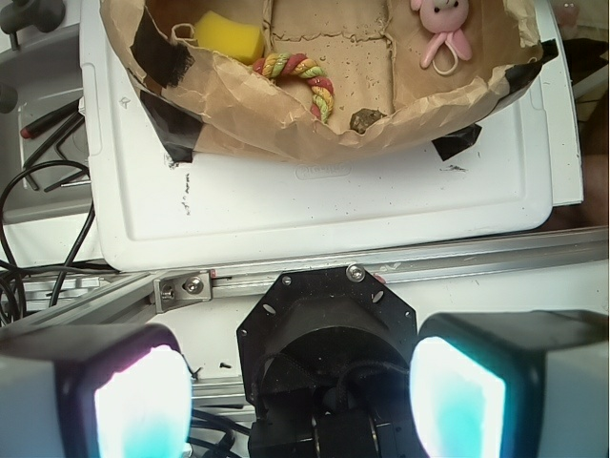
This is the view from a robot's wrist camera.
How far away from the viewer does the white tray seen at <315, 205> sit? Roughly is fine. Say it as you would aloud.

Twelve inches.

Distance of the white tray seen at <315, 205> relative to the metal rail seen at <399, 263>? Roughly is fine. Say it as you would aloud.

Four inches.

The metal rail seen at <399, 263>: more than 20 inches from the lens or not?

No.

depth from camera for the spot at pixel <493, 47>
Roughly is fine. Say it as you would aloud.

Nine inches.

